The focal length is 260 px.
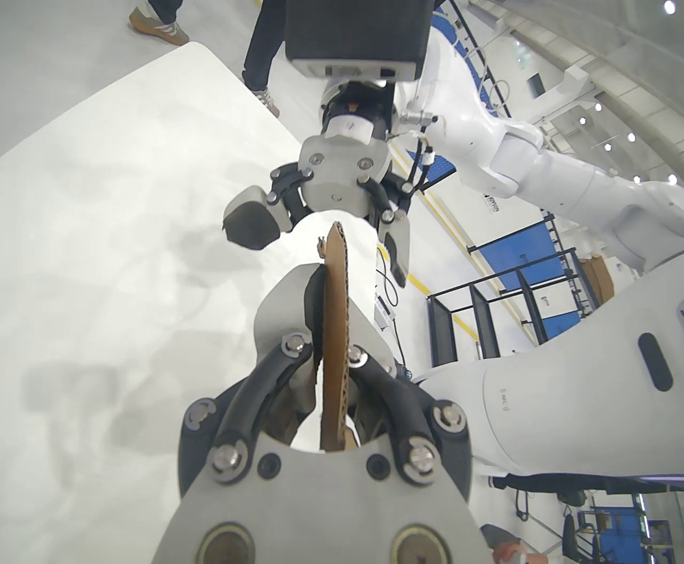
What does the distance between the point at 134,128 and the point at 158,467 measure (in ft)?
1.32

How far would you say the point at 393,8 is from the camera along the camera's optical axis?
99 mm

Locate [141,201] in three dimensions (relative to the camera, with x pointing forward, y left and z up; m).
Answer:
(0.300, 0.224, 0.103)

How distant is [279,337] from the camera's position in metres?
0.10

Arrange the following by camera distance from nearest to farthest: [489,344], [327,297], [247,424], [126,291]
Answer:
[247,424]
[327,297]
[126,291]
[489,344]

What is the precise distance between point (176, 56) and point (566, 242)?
4.26m

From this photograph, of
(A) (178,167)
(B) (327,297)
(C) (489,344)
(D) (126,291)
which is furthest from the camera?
(C) (489,344)

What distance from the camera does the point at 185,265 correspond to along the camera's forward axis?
0.32m

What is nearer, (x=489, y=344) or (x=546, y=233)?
(x=489, y=344)

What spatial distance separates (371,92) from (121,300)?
30.3cm

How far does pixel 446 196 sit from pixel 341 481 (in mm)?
3838

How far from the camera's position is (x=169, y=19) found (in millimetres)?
1146

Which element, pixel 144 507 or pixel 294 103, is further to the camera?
pixel 294 103

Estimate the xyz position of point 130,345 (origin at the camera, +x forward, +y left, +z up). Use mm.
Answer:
(248, 196, -59)

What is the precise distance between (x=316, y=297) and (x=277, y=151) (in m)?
0.51

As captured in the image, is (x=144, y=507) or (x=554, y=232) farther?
(x=554, y=232)

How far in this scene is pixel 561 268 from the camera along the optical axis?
2.72 m

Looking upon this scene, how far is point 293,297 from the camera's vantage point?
108mm

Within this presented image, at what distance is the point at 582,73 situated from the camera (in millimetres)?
3335

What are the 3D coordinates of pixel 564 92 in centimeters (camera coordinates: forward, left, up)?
(358.0, -369.3, 301.2)

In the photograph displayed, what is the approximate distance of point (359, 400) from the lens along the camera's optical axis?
0.09 m

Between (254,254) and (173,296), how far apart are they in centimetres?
14.0

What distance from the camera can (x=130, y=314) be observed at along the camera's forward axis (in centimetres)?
25.6
